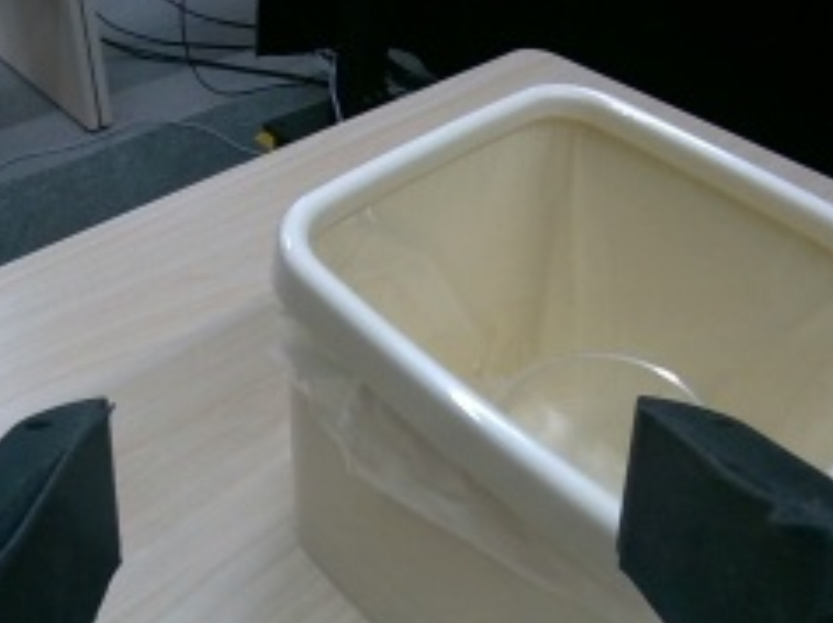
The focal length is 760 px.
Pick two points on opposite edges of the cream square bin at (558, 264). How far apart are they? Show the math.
Physical span ≈ 20.6 cm
Edge pixels: (343, 588), (755, 168)
Span in pixels = √((755 − 343)² + (588 − 168)²) = 588 px
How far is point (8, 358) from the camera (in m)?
0.384
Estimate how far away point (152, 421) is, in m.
0.360
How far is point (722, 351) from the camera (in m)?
0.285
